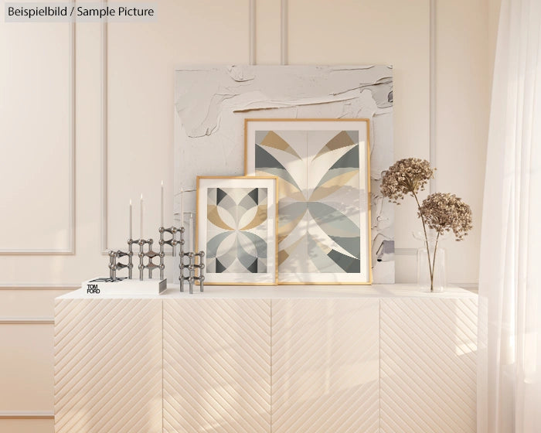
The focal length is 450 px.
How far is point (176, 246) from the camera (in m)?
2.123
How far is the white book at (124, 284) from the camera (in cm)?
200.6
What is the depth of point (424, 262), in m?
2.133
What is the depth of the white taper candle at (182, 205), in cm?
215.2
